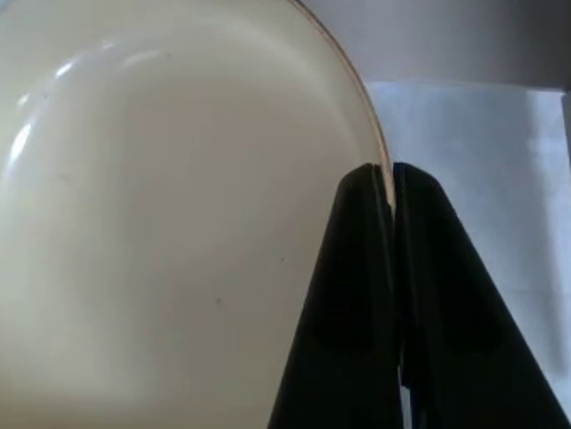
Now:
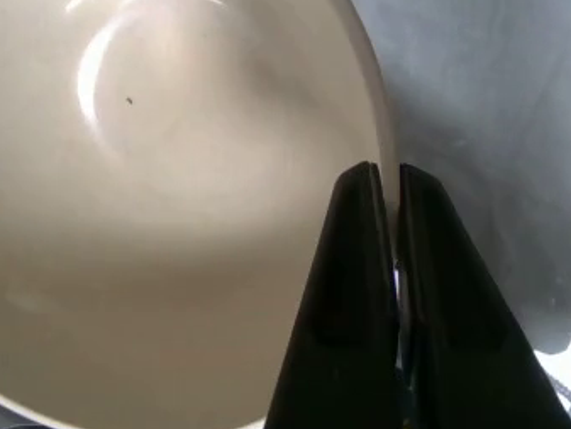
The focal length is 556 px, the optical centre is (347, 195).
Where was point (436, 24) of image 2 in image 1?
hidden
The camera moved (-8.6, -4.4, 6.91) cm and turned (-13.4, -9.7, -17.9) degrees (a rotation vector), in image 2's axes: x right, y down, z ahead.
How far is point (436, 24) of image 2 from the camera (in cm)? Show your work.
Same point in image 1: hidden, so can't triangulate
Depth by eye ≈ 66.1 cm
